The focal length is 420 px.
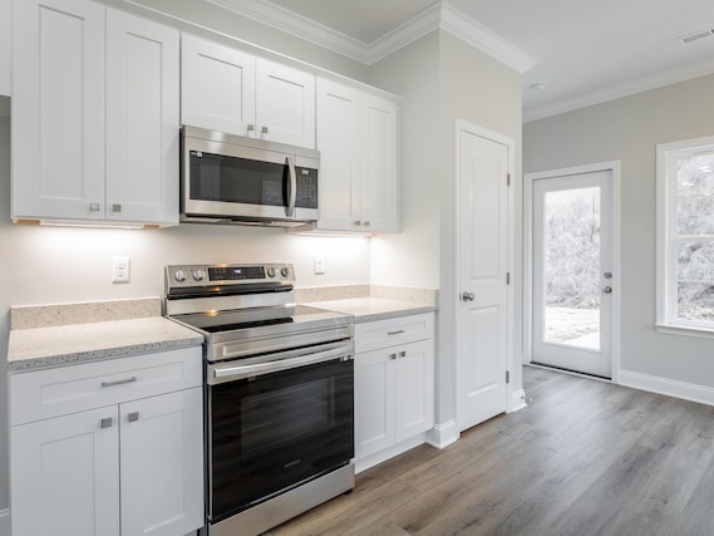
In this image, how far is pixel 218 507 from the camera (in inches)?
69.5

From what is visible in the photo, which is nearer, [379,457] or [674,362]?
[379,457]

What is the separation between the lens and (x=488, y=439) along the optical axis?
2.88 m

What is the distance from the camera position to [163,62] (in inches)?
77.4

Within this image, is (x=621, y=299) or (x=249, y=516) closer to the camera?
(x=249, y=516)

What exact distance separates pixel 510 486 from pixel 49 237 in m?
2.69

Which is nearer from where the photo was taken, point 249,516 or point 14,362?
point 14,362

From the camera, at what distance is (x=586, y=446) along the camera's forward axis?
2.78m

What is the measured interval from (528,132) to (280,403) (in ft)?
13.6

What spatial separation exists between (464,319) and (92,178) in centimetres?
236

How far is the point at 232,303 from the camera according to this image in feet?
7.95

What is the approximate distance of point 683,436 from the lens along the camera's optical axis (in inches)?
115

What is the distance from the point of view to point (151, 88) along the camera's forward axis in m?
1.94

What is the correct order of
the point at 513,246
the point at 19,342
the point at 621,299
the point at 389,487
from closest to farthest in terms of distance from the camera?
the point at 19,342 < the point at 389,487 < the point at 513,246 < the point at 621,299

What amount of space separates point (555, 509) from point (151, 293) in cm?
236

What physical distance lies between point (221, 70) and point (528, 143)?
366cm

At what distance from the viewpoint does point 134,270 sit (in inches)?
86.5

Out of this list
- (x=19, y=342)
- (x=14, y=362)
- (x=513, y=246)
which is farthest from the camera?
(x=513, y=246)

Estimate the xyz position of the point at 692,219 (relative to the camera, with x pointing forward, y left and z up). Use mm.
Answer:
(3656, -2906, 425)

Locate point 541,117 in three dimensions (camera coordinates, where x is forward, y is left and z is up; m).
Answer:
(4.55, -2.00, 1.63)

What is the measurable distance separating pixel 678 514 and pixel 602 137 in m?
3.30

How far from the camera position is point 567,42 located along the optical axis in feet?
10.3

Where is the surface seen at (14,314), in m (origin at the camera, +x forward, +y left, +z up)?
(1.87, 1.54, -0.21)
